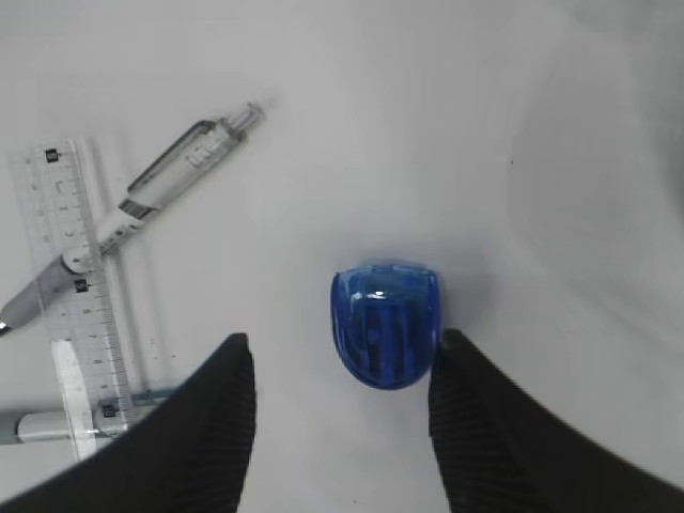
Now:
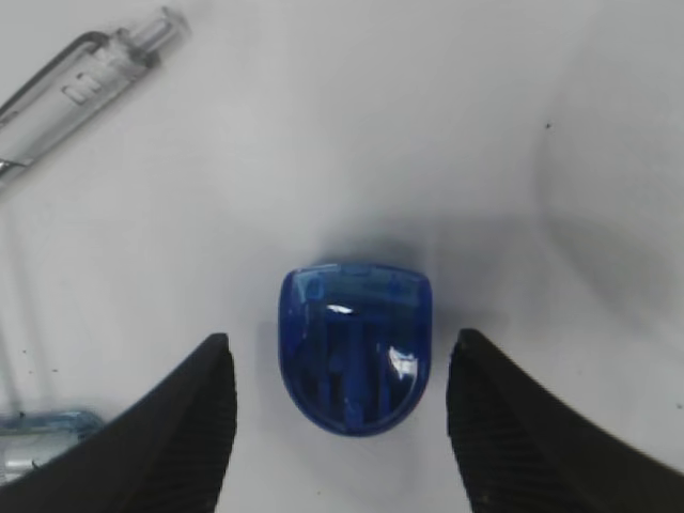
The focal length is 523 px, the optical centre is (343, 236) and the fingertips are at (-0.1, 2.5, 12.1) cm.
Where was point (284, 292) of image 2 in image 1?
[334, 287]
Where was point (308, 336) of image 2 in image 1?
[352, 317]
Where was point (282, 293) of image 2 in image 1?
[332, 288]
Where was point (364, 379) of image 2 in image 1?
[394, 347]
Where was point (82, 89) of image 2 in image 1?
[198, 157]
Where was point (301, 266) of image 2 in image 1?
[347, 268]
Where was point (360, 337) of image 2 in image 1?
[389, 316]
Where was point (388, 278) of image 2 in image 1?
[406, 274]
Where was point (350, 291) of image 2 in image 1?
[380, 284]
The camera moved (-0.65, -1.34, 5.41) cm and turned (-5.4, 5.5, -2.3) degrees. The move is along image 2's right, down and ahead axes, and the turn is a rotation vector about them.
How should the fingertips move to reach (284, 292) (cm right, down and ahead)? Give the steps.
Match in image 1: (334, 287)
Lens distortion: small
Corrected for the turn = (334, 287) rotated by (5.4, -5.5, 2.3) degrees = (283, 236)
Shift in y = 236 - 292 = -56 px
Pixels from centre = 236 - 236 = 0 px
Depth = (focal length * move down - pixels from centre * move ahead) / shift = (523 * (-1.34) - 0 * 5.41) / (-56) = (-700.82 - 0) / (-56) = -700.82 / (-56) = 12.5 cm
Right of the camera = (x - centre x) * depth / focal length = (284 - 343) * 12.5 / 523 = -1.4 cm
Down from the camera = (y - centre y) * depth / focal length = (292 - 236) * 12.5 / 523 = 1.3 cm
From the fingertips = (right, down, depth) - fingertips = (-1.4, 1.3, 12.5) - (-0.1, 2.5, 12.1) = (-1.3, -1.2, 0.4) cm
Between the fingers? maybe
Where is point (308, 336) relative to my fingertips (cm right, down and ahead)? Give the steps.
Match in image 1: (352, 317)
Lens distortion: small
Corrected for the turn = (352, 317) rotated by (5.4, -5.5, 2.3) degrees = (300, 267)
Shift in y = 267 - 336 = -69 px
Pixels from centre = 267 - 236 = 31 px
Depth = (focal length * move down - pixels from centre * move ahead) / shift = (523 * (-1.34) - 31 * 5.41) / (-69) = (-700.82 - 167.71) / (-69) = -868.53 / (-69) = 12.6 cm
Right of the camera = (x - centre x) * depth / focal length = (308 - 343) * 12.6 / 523 = -0.8 cm
Down from the camera = (y - centre y) * depth / focal length = (336 - 236) * 12.6 / 523 = 2.4 cm
From the fingertips = (right, down, depth) - fingertips = (-0.8, 2.4, 12.6) - (-0.1, 2.5, 12.1) = (-0.7, -0.1, 0.5) cm
Between the fingers? maybe
